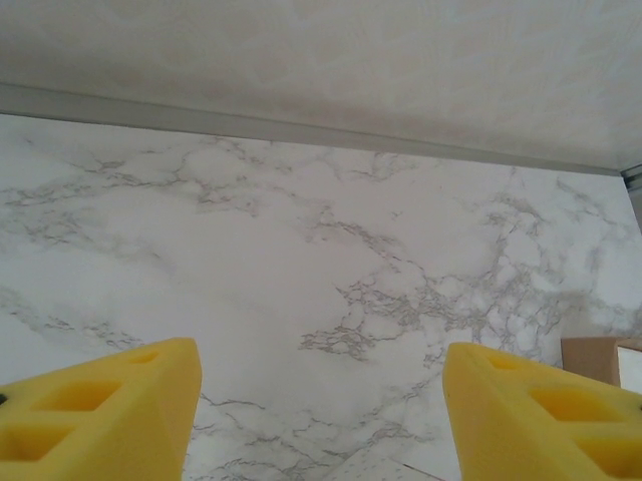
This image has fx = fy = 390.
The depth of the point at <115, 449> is 6.0 cm.
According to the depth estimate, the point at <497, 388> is 7.0 cm from the camera.
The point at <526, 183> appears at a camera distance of 47.2 cm.
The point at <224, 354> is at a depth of 26.9 cm.
